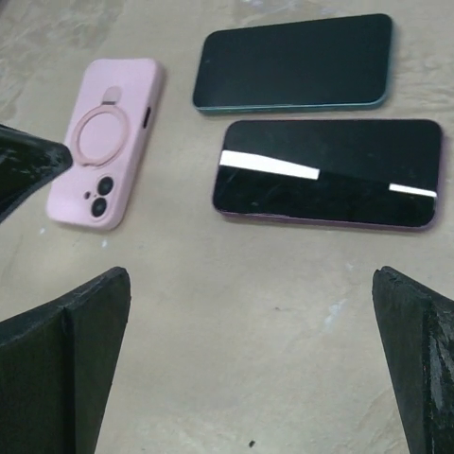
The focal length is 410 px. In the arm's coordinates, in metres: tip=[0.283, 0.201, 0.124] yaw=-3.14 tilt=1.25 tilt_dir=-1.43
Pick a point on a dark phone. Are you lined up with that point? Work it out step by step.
Dark phone: at (307, 65)
Spot straight below the gripper: (321, 314)
Gap right in the picture ≈ 0.002 m
Gap up in the picture ≈ 0.173 m
Picture right, in the arm's axes = (cos(yaw), sin(yaw)) = (cos(-3.14), sin(-3.14)) = (-1.000, -0.002)
Picture up, in the arm's axes = (-sin(yaw), cos(yaw)) = (0.002, -1.000)
Move = gap right * picture right + gap up * picture up = 0.002 * (-1.000, -0.002) + 0.173 * (0.002, -1.000) = (-0.002, -0.173) m
New position = tip + move = (0.283, 0.201) + (-0.002, -0.173) = (0.281, 0.028) m
Length of the move = sqrt((-0.002)^2 + (-0.173)^2) = 0.173 m
Lined up (within 0.02 m)? 0.173 >= 0.02, so no
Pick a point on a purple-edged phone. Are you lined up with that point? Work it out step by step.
Purple-edged phone: at (346, 172)
Spot straight below the gripper: (321, 314)
Gap right in the picture ≈ 0.023 m
Gap up in the picture ≈ 0.087 m
Picture right, in the arm's axes = (cos(yaw), sin(yaw)) = (cos(-3.14), sin(-3.14)) = (-1.000, -0.002)
Picture up, in the arm's axes = (-sin(yaw), cos(yaw)) = (0.002, -1.000)
Move = gap right * picture right + gap up * picture up = 0.023 * (-1.000, -0.002) + 0.087 * (0.002, -1.000) = (-0.023, -0.087) m
New position = tip + move = (0.283, 0.201) + (-0.023, -0.087) = (0.260, 0.114) m
Length of the move = sqrt((-0.023)^2 + (-0.087)^2) = 0.090 m
Lined up (within 0.02 m)? 0.090 >= 0.02, so no
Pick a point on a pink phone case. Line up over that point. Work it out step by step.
Pink phone case: at (121, 85)
Spot straight below the gripper: (321, 314)
Gap right in the picture ≈ -0.158 m
Gap up in the picture ≈ 0.198 m
Picture right, in the arm's axes = (cos(yaw), sin(yaw)) = (cos(-3.14), sin(-3.14)) = (-1.000, -0.002)
Picture up, in the arm's axes = (-sin(yaw), cos(yaw)) = (0.002, -1.000)
Move = gap right * picture right + gap up * picture up = -0.158 * (-1.000, -0.002) + 0.198 * (0.002, -1.000) = (0.158, -0.198) m
New position = tip + move = (0.283, 0.201) + (0.158, -0.198) = (0.441, 0.003) m
Length of the move = sqrt(0.158^2 + (-0.198)^2) = 0.253 m
Lined up to begin with (within 0.02 m)? 0.253 >= 0.02, so no
